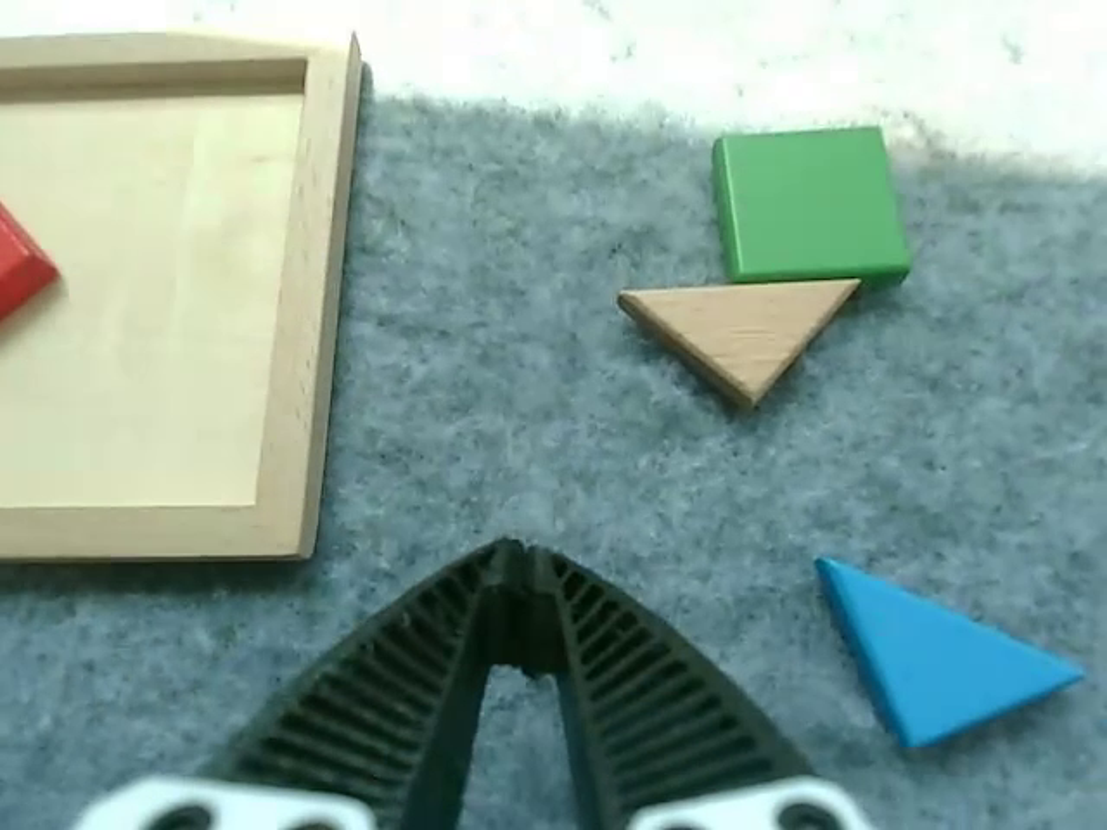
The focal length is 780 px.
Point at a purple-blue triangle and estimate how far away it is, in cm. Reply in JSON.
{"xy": [943, 673], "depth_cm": 13.6}
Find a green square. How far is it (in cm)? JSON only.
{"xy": [808, 211], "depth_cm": 16.0}
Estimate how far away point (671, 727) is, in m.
0.088
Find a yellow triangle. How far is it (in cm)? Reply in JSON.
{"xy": [735, 336], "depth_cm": 15.3}
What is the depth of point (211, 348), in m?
0.164
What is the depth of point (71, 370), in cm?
16.3
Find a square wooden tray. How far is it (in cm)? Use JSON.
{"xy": [175, 165], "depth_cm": 17.7}
